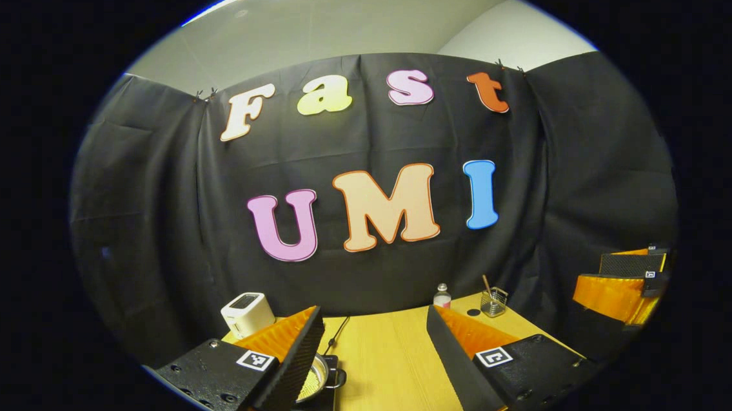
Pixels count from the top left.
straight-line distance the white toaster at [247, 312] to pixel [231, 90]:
1.191 m
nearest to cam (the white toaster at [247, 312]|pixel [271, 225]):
the white toaster at [247, 312]
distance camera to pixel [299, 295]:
0.724 m
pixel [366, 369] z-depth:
0.392 m
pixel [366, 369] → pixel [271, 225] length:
0.652 m
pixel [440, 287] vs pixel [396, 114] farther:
pixel [396, 114]
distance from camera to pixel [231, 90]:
0.763 m
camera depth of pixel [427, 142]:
0.695 m
